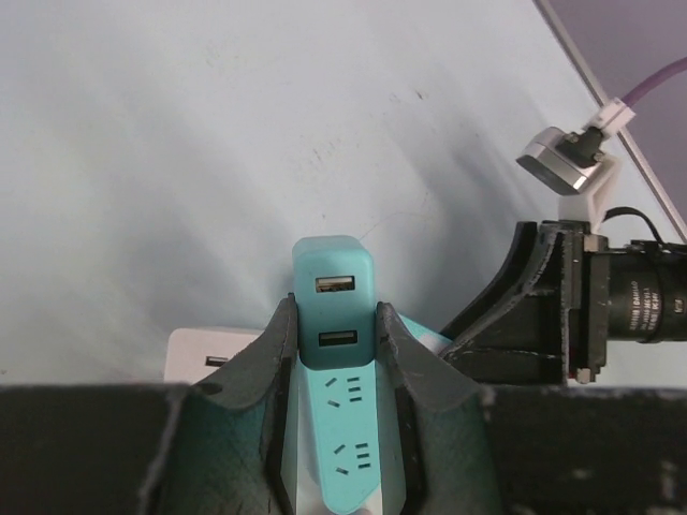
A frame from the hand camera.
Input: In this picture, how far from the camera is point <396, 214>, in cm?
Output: Point <396, 214> sits about 32.6 cm away.
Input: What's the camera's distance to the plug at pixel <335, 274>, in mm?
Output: 136 mm.
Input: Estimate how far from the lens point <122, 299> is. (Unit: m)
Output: 0.257 m, roughly.
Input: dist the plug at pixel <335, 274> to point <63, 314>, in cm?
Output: 19.9 cm or so.
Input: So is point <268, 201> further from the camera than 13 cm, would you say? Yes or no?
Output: Yes
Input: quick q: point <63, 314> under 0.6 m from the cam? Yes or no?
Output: Yes
